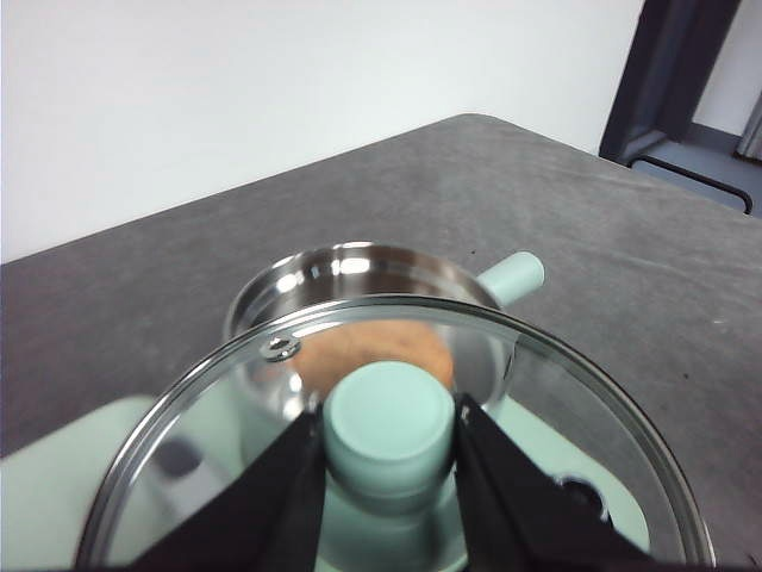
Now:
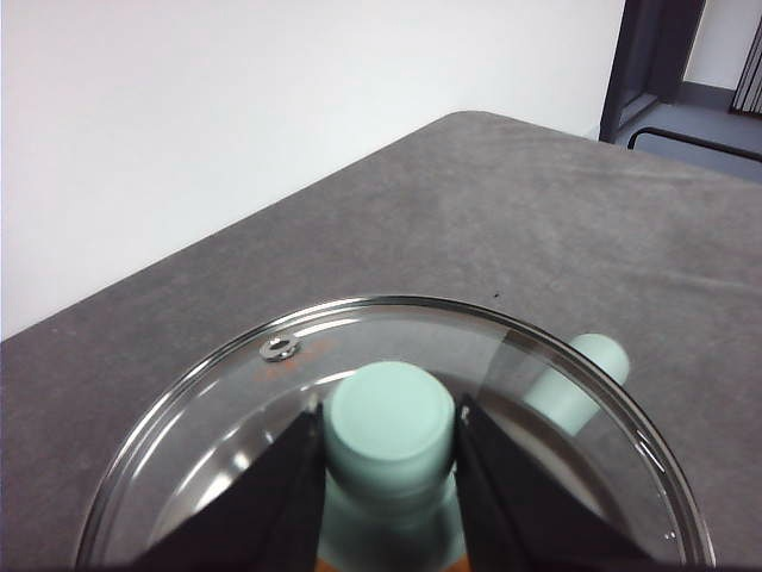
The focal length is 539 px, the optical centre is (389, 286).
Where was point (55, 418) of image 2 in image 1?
[126, 291]
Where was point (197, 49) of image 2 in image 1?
[261, 30]
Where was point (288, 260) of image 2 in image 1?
[311, 208]
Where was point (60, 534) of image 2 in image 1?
[130, 361]
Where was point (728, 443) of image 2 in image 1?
[627, 365]
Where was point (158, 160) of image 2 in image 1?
[220, 113]
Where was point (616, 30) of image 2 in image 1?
[620, 62]
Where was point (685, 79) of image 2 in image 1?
[693, 121]
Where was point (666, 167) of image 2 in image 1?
[633, 177]
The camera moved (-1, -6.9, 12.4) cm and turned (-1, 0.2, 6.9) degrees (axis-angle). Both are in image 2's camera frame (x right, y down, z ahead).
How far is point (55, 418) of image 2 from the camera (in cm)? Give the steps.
Same point in image 1: (126, 291)
Lens distortion: small
Without the rotation = (126, 291) rotated by (1, -0.2, -6.9) degrees = (126, 313)
Parallax in y = 313 - 418 = -105 px
Pixels from centre = 313 - 286 = 27 px
Depth = (focal length * move down - pixels from centre * move ahead) / parallax = (539 * (-6.9) - 27 * 12.4) / (-105) = (-3719.1 - 334.8) / (-105) = -4053.9 / (-105) = 38.6 cm
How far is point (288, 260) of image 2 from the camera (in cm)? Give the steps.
Same point in image 1: (311, 208)
Lens distortion: small
Without the rotation = (311, 208) rotated by (1, -0.2, -6.9) degrees = (299, 208)
Parallax in y = 208 - 260 = -52 px
Pixels from centre = 208 - 286 = -78 px
Depth = (focal length * move down - pixels from centre * move ahead) / parallax = (539 * (-6.9) - (-78) * 12.4) / (-52) = (-3719.1 - (-967.2)) / (-52) = -2751.9 / (-52) = 52.9 cm
